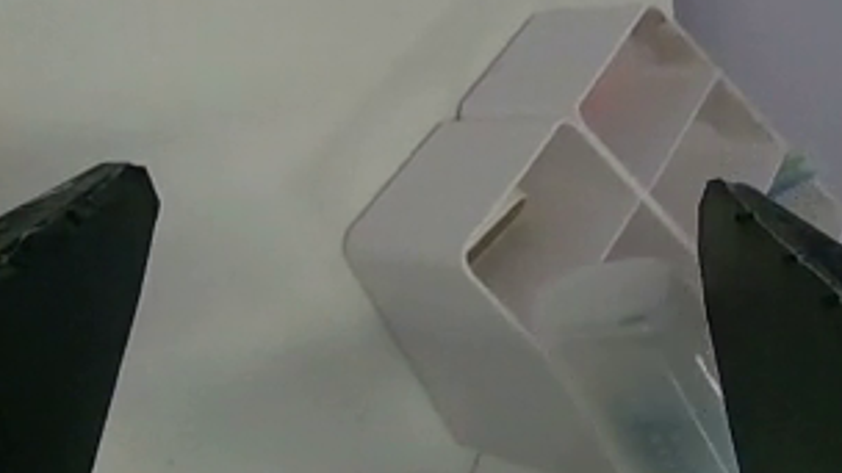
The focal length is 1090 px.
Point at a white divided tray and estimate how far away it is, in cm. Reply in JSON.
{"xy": [583, 150], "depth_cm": 48.8}
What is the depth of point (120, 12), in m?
0.392
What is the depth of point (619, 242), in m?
0.510
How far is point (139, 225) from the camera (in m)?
0.150
